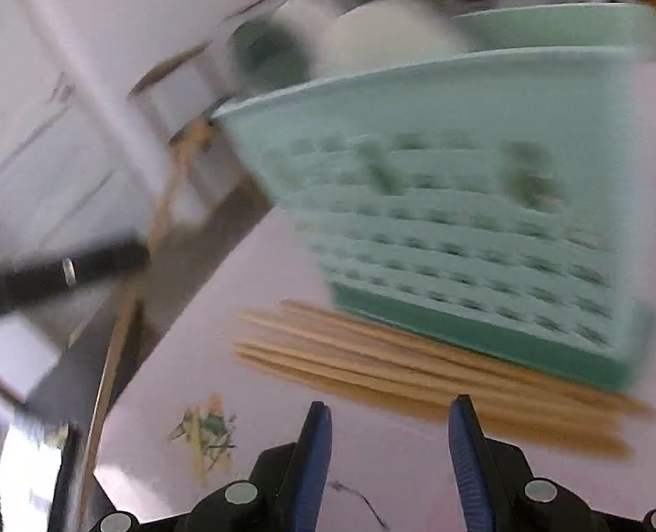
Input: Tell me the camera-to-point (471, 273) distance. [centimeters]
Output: Looks like 16.5 centimeters.
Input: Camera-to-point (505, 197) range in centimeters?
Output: 12.6 centimeters or so.
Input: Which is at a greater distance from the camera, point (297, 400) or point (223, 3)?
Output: Point (223, 3) is further away.
